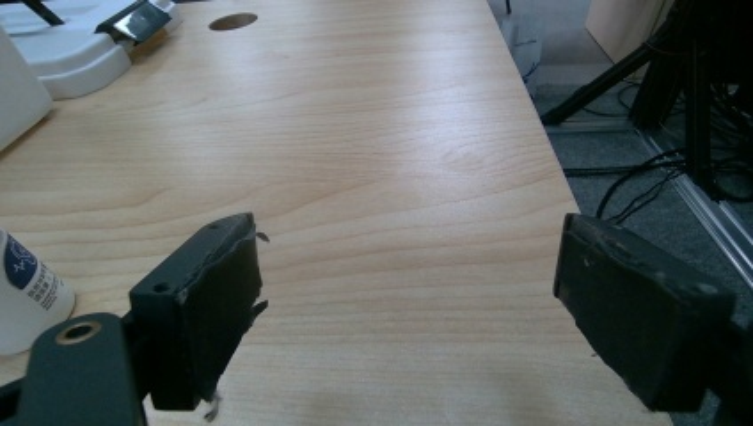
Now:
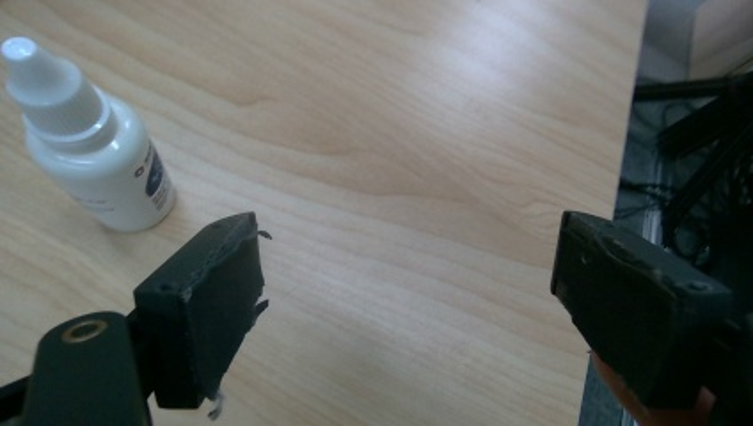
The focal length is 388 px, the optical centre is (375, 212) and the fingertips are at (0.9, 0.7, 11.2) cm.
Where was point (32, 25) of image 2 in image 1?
out of view
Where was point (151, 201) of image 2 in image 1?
[27, 295]
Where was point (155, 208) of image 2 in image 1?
[39, 305]
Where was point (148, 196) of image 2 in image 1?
[17, 288]
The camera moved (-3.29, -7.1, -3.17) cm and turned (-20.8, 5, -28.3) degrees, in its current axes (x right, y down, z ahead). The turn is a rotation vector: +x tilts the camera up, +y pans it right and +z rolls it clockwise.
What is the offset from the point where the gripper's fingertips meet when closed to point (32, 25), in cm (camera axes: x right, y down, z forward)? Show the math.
Match in image 1: out of view, so can't triangulate
Depth: about 17.4 cm
Right of the camera: about -15.5 cm
Down from the camera: about -8.5 cm
Offset = (right, down, depth) - fingertips = (-15.5, -8.5, 17.4) - (0.9, 0.7, 11.2) = (-16.4, -9.2, 6.2) cm
Would closing now pinch that exact spot? no
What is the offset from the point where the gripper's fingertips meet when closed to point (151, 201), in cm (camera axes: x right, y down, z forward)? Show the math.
Match in image 1: (27, 295)
Lens distortion: small
With the camera's turn undone = (27, 295) rotated by (20.8, -5, 28.3) degrees = (-29, -56)
Parallax in y = -56 - 201 = -257 px
Pixels from centre = -56 - 212 = -268 px
Depth = (focal length * move down - pixels from centre * move ahead) / parallax = (388 * (-7.1) - (-268) * (-3.17)) / (-257) = (-2754.8 - 849.56) / (-257) = -3604.36 / (-257) = 14.0 cm
Right of the camera = (x - centre x) * depth / focal length = (151 - 375) * 14.0 / 388 = -8.1 cm
Down from the camera = (y - centre y) * depth / focal length = (201 - 212) * 14.0 / 388 = -0.4 cm
Offset = (right, down, depth) - fingertips = (-8.1, -0.4, 14.0) - (0.9, 0.7, 11.2) = (-9.0, -1.1, 2.8) cm
Would closing now pinch that exact spot? no
